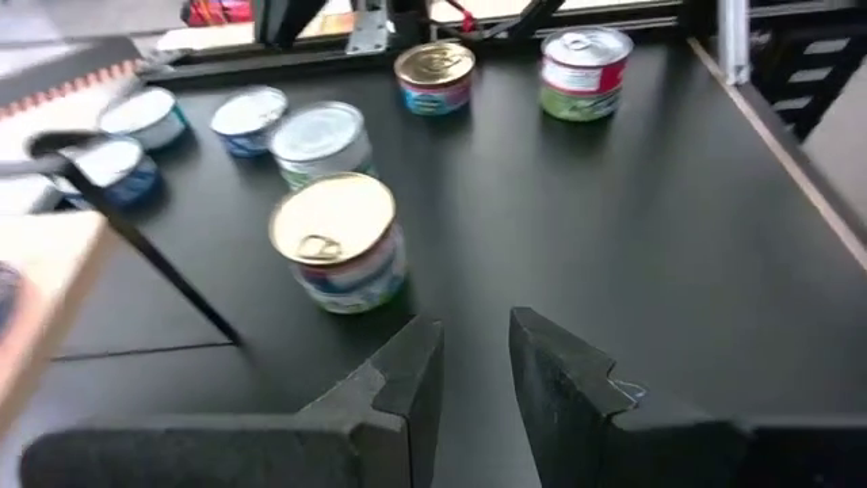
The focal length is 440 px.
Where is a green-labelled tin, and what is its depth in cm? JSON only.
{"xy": [576, 109], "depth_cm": 45.0}
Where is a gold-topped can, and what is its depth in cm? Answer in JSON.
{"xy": [435, 67], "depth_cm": 48.1}
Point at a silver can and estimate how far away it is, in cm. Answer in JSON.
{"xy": [320, 143], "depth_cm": 38.1}
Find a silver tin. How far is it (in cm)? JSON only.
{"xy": [142, 117], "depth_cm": 49.1}
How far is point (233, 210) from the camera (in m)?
0.430
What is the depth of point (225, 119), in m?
0.473
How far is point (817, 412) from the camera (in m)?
0.269
